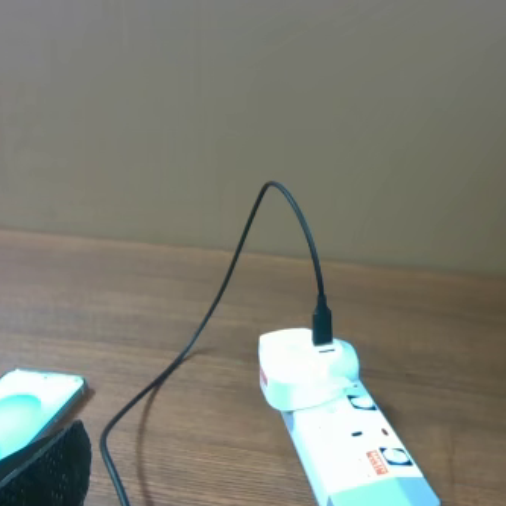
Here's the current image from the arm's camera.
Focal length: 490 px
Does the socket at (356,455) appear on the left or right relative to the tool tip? Right, I think.
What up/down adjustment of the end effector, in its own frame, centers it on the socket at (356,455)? It's 162 mm down in the gripper's frame.
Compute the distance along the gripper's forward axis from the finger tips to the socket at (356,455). The socket at (356,455) is 163 mm ahead.
